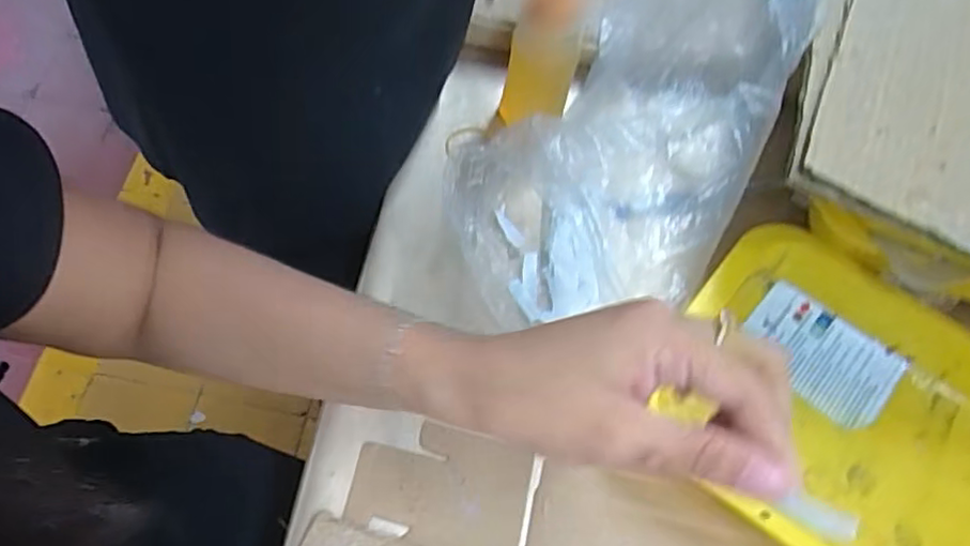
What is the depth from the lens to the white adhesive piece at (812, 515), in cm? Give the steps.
Edges: (781, 501), (855, 538)
True size parallel to the image plane ≈ 2.7 cm
Apparent size = √((855 − 781)² + (538 − 501)²) = 83 px
Focal length ≈ 680 px
Distance from the camera = focal length × true size ÷ apparent size = 680 × 2.7 ÷ 83 = 22.1 cm
